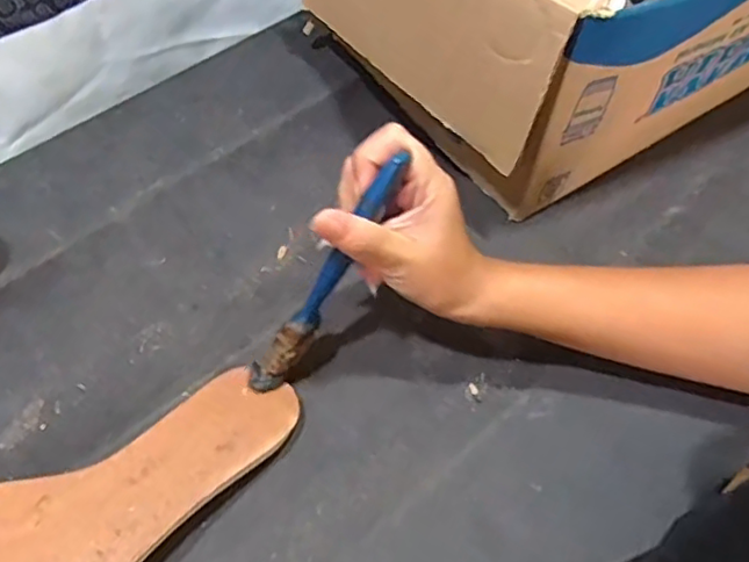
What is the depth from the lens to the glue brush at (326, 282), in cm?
36.9
